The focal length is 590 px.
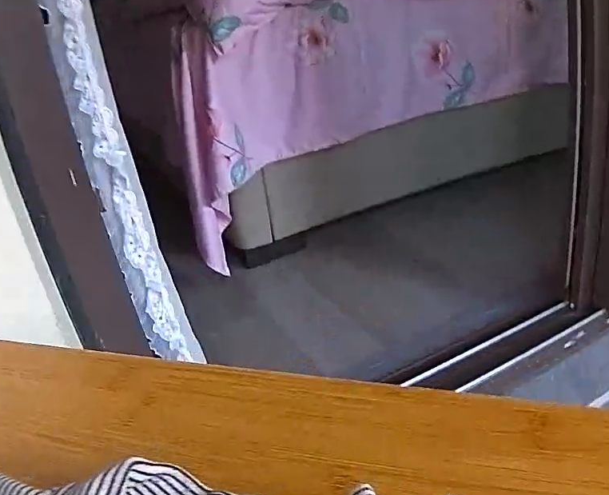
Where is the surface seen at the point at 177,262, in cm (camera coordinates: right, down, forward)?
(-28.7, 2.9, 134.3)

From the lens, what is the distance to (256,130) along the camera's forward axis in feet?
3.952

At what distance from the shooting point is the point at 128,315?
607mm

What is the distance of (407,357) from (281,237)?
46.8cm

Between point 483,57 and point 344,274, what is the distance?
2.093 ft

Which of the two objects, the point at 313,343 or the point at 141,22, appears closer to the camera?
the point at 313,343

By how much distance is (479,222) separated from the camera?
140.5 cm

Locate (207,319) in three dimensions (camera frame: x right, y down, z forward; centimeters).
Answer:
(-19.9, 14.4, 120.8)

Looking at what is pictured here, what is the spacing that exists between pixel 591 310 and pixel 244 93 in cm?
77.3

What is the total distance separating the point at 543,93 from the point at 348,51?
621 mm

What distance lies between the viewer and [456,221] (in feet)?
4.666

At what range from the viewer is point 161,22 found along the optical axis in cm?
120.5

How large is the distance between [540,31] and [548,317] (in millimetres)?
814

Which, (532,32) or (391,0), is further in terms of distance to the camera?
(532,32)

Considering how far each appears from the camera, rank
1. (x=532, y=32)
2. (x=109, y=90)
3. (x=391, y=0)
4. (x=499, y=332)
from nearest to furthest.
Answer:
(x=109, y=90) < (x=499, y=332) < (x=391, y=0) < (x=532, y=32)

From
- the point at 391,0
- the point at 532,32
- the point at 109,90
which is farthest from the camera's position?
the point at 532,32

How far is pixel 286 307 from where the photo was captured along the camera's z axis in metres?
1.199

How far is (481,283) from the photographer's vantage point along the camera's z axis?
1.173 metres

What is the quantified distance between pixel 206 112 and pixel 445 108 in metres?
0.585

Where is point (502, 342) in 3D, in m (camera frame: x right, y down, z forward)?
(0.339, 0.155, 0.977)

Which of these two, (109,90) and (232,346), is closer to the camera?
(109,90)

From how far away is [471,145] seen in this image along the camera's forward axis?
148.8 cm

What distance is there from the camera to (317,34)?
1.176 meters
